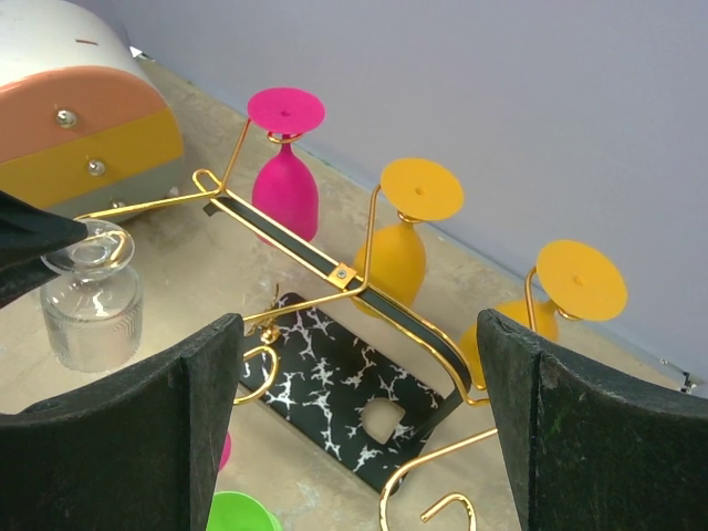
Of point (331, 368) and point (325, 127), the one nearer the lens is point (331, 368).
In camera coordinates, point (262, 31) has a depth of 67 cm.
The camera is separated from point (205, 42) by 76 cm.
